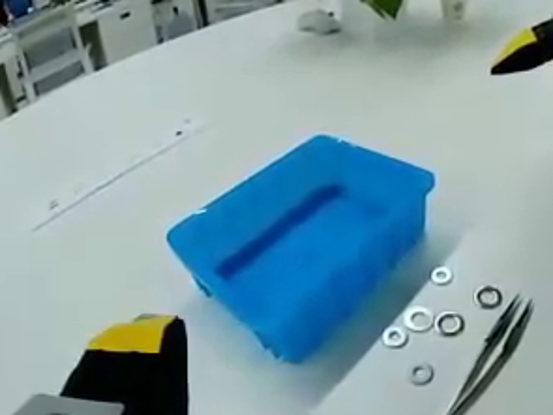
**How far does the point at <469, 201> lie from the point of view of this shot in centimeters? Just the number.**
31.0

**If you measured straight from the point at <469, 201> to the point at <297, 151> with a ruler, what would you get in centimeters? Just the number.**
15.4

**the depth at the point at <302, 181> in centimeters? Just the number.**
34.2

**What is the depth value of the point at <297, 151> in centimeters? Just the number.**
32.8

